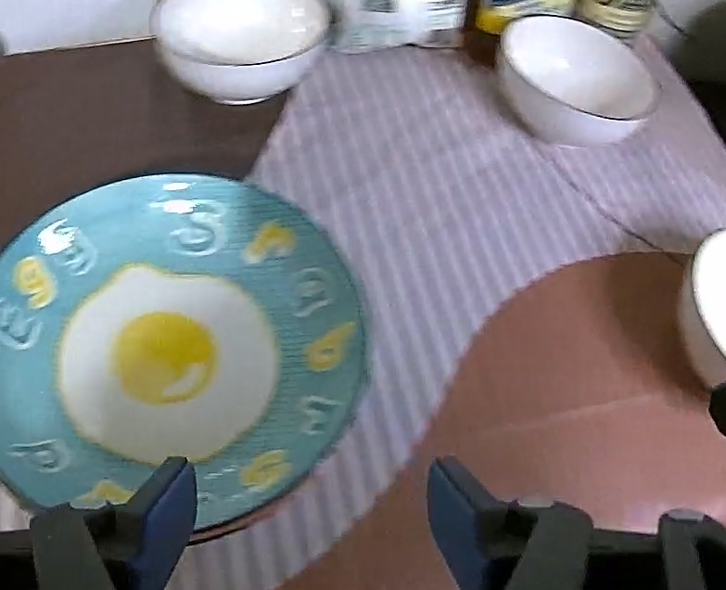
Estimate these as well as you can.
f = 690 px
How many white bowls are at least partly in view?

Three

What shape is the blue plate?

Round

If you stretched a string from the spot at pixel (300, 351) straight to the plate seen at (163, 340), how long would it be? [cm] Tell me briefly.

It comes to 6.9 cm.

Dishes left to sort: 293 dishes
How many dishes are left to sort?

There are 293 dishes left to sort.

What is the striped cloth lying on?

The striped cloth is lying on the brown table.

